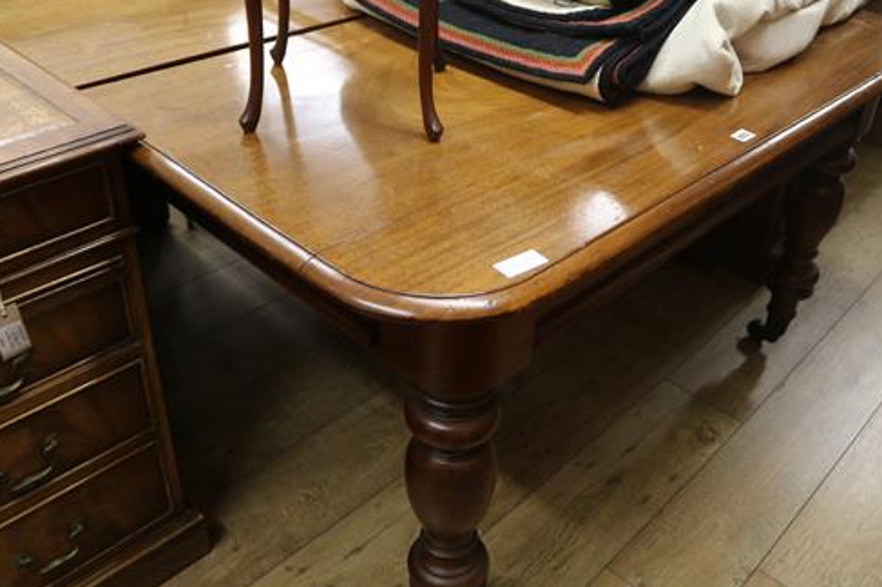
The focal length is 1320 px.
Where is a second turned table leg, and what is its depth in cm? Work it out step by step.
Position in the image: (805, 238)
Opposite edges: (768, 339), (841, 145)
Size in the image = √((841 − 768)² + (339 − 145)²) = 207 px
Actual size ≈ 50.3 cm
Depth = focal length × actual size ÷ size in the image = 1320 × 50.3 ÷ 207 = 320.8 cm
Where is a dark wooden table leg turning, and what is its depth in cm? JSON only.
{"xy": [450, 504], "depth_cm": 220.9}
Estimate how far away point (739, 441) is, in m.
3.205
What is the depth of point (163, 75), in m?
2.496
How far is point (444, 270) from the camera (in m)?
1.967
